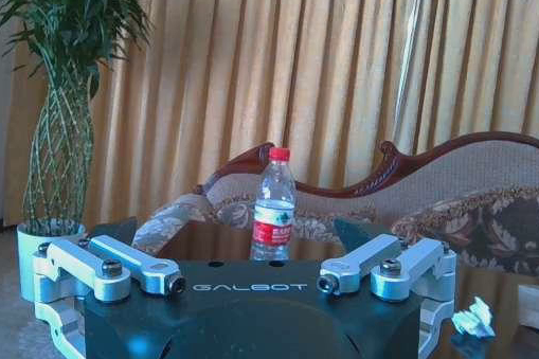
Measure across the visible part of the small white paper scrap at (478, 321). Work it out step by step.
Physical size ≈ 4.4 cm
Edge pixels: (463, 333), (489, 313)
Apparent size = √((489 − 463)² + (333 − 313)²) = 33 px
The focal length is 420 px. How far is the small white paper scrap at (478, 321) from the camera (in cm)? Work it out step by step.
Depth = focal length × physical size ÷ apparent size = 420 × 4.4 ÷ 33 = 56.0 cm
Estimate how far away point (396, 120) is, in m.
2.46
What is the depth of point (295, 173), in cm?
251.8
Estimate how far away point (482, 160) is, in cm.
186.3
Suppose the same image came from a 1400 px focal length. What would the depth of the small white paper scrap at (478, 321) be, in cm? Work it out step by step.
Depth = focal length × physical size ÷ apparent size = 1400 × 4.4 ÷ 33 = 186.7 cm
